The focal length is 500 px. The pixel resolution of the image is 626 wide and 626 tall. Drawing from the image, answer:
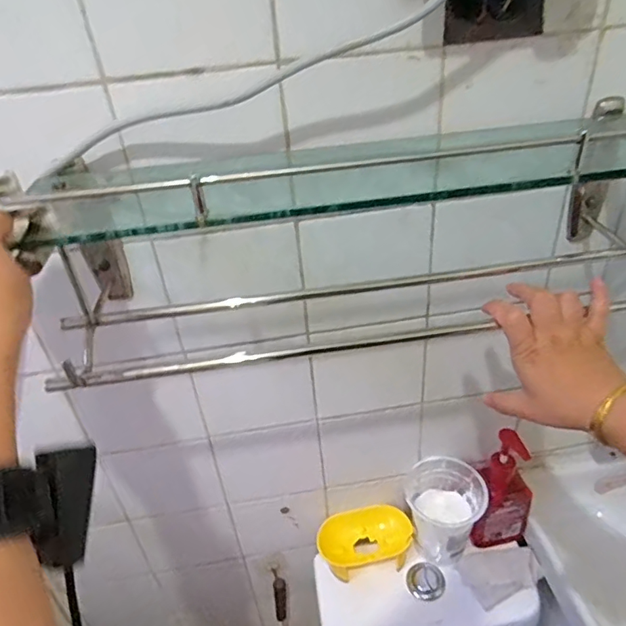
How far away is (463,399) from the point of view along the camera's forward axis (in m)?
0.737

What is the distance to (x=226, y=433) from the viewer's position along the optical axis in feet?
2.345

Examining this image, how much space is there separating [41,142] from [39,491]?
32.7cm

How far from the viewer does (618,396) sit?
0.395m

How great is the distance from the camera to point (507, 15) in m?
0.467

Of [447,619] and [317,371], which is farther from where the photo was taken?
[447,619]

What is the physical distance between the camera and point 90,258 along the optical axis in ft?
1.725

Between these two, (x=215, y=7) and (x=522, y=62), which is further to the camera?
(x=522, y=62)

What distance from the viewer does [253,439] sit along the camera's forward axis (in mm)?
731

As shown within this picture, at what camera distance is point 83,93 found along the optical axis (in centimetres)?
44.8

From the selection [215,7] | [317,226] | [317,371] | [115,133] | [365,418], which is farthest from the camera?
[365,418]

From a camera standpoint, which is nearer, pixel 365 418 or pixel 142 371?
pixel 142 371

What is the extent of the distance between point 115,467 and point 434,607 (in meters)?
0.533

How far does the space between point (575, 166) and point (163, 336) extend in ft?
1.530

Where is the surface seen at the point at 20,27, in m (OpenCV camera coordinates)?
(-0.245, -0.239, 0.420)

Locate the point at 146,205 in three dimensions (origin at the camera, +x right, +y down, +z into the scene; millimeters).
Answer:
(-169, -109, 508)

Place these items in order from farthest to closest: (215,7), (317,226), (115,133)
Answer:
(317,226) → (115,133) → (215,7)

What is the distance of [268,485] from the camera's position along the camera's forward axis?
2.605 feet

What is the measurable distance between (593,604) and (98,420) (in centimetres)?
74.6

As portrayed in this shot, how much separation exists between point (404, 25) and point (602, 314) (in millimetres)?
315

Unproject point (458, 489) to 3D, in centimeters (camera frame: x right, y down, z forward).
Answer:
(23.6, 28.6, 81.3)

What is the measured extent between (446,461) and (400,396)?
170mm

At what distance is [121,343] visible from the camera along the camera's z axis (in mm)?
616
